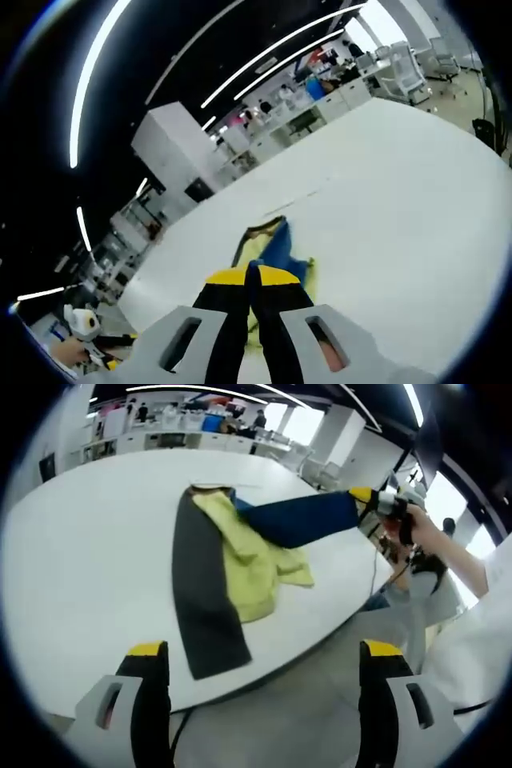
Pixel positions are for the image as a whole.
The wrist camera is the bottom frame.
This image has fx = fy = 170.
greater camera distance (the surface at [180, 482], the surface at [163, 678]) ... the surface at [180, 482]
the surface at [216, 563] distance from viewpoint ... 30 cm
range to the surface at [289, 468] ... 223 cm
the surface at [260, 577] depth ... 30 cm
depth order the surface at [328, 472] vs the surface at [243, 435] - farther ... the surface at [328, 472]
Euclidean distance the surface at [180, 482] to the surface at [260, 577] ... 46 cm
